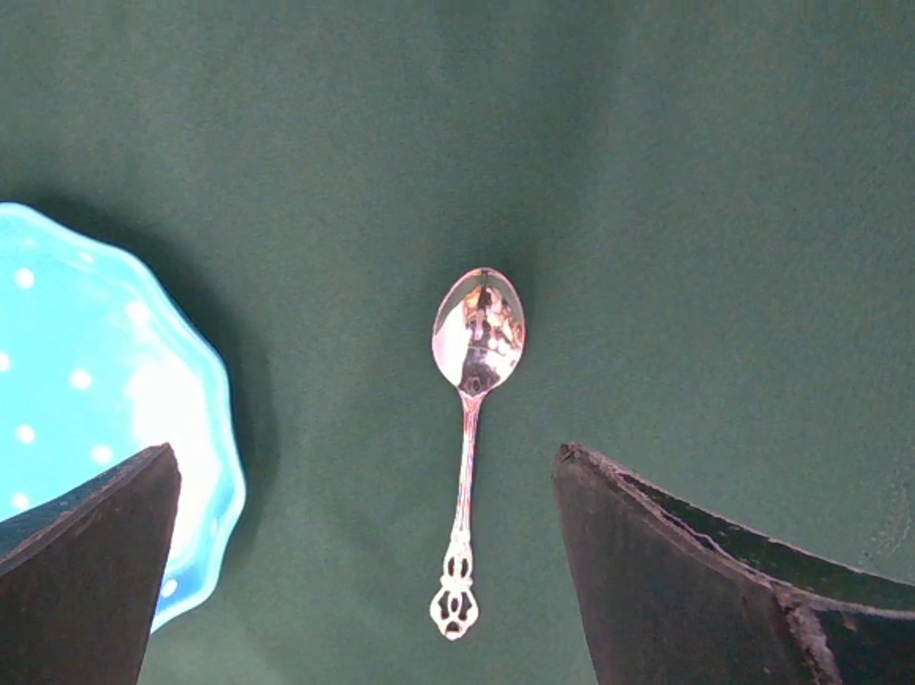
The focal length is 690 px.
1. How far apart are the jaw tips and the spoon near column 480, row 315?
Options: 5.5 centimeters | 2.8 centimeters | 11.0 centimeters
11.0 centimeters
